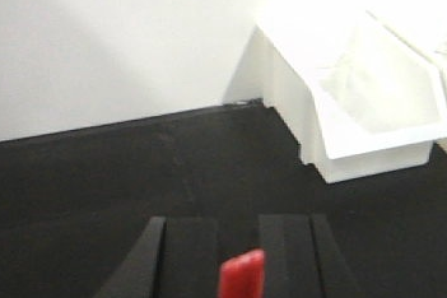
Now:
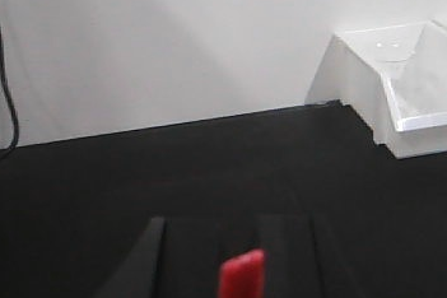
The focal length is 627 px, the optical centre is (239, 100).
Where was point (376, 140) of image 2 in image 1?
[304, 159]
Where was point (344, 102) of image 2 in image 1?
[267, 103]
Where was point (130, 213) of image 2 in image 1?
[5, 267]
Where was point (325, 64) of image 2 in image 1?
[246, 59]
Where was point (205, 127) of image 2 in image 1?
[104, 136]
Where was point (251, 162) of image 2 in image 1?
[158, 187]
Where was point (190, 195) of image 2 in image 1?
[82, 238]
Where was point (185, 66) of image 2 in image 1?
[78, 64]
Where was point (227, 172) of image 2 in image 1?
[129, 203]
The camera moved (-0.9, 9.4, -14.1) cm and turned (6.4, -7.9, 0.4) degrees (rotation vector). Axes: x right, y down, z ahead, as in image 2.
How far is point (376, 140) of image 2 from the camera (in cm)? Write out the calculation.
Match in image 1: (304, 159)
Lens distortion: small
Corrected for the turn = (304, 159) rotated by (-6.4, 7.9, -0.4) degrees = (396, 232)
Parallax in y = 232 - 140 = 92 px
Pixels from centre = 232 - 100 = 132 px
Depth = (focal length × move down - pixels from centre × move ahead) / parallax = (627 × 9.4 - 132 × (-14.1)) / 92 = (5893.8 - (-1861.2)) / 92 = 7755 / 92 = 84.3 cm
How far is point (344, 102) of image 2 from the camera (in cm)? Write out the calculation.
Match in image 1: (267, 103)
Lens distortion: small
Corrected for the turn = (267, 103) rotated by (-6.4, 7.9, -0.4) degrees = (356, 174)
Parallax in y = 174 - 102 = 72 px
Pixels from centre = 174 - 100 = 74 px
Depth = (focal length × move down - pixels from centre × move ahead) / parallax = (627 × 9.4 - 74 × (-14.1)) / 72 = (5893.8 - (-1043.4)) / 72 = 6937.2 / 72 = 96.3 cm
